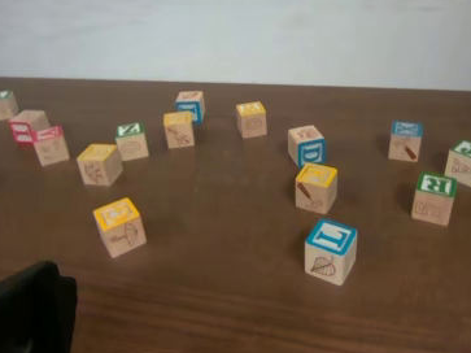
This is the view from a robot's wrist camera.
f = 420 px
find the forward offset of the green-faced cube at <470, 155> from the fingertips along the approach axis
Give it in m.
0.295
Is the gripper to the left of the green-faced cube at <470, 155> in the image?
Yes.
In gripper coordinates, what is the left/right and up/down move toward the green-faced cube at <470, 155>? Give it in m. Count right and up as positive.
(0.195, -0.119)
